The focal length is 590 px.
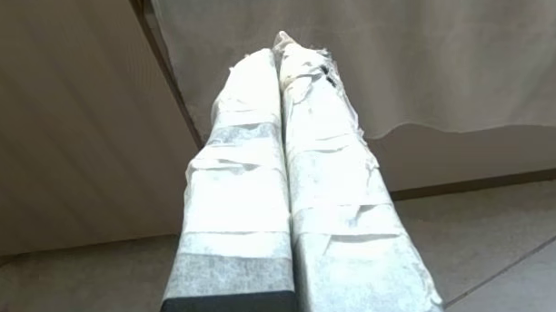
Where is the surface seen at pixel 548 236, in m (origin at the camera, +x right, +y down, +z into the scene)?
(0.305, 0.089, 0.698)

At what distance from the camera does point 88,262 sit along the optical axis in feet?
2.463

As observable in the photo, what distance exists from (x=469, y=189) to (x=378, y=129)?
0.243 m

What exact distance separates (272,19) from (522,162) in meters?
0.392

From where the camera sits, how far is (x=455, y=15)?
16.42 inches

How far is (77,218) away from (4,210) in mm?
78

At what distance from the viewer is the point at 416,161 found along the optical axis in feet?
2.084

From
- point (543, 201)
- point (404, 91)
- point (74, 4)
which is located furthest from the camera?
point (543, 201)

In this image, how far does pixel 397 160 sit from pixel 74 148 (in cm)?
32.8

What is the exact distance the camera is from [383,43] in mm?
437

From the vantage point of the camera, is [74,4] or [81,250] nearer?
[74,4]

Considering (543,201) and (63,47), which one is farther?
(543,201)

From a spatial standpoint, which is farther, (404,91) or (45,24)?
(404,91)

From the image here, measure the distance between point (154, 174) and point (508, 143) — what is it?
0.362 meters

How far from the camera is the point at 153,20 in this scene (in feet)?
1.299

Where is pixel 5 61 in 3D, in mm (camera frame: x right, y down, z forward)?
(-195, -67, 396)

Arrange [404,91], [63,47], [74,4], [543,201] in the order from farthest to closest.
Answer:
[543,201]
[404,91]
[63,47]
[74,4]

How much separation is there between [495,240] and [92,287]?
19.25 inches

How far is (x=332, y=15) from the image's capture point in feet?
1.339

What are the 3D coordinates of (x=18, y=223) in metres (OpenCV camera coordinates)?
(-0.292, 0.076, 0.641)

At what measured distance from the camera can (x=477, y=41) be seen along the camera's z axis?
44.5 cm

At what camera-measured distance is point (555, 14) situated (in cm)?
43.0

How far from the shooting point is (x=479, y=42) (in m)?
0.447
